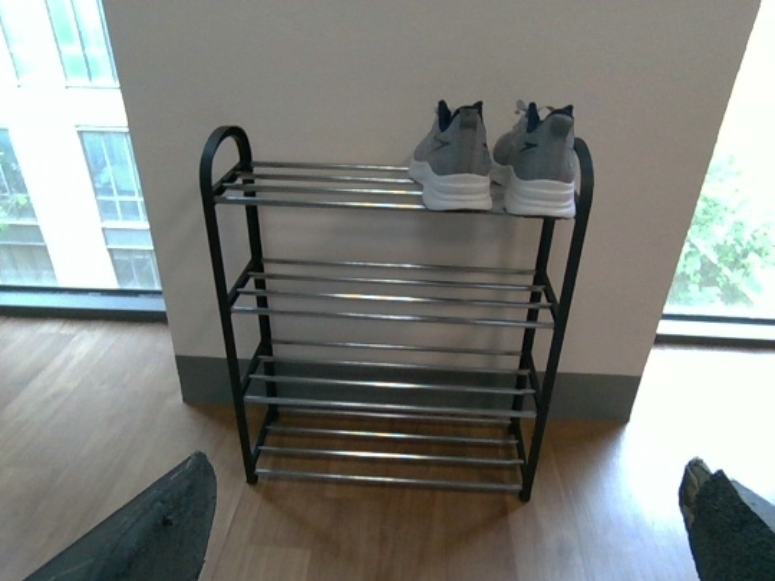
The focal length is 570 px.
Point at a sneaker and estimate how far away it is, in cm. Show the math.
Position in the image: (451, 164)
Opposite edges: (448, 108), (451, 208)
Size in pixels = √((451 - 448)² + (208 - 108)²) = 100 px
Real size ≈ 12.0 cm
Distance from the camera = focal length · real size / size in pixels = 570 · 12.0 / 100 = 68.4 cm
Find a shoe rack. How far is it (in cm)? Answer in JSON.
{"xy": [480, 422], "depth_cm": 107.7}
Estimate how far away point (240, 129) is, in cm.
79.5
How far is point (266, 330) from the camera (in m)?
1.050
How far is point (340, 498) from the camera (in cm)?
93.5
